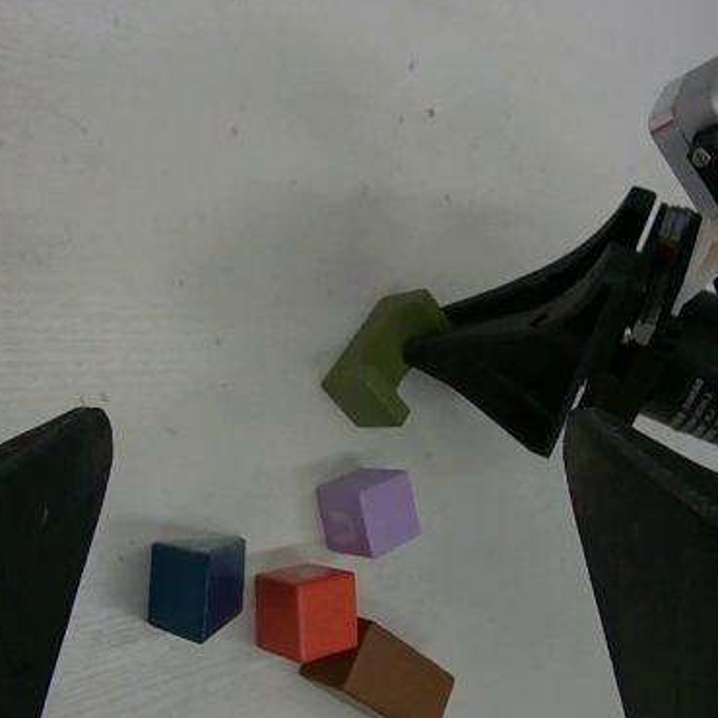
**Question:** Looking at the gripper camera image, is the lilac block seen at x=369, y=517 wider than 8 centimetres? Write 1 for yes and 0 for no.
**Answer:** 0

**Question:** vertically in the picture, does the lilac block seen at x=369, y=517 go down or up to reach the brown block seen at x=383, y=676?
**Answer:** down

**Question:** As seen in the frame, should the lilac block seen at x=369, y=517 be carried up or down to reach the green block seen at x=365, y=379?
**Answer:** up

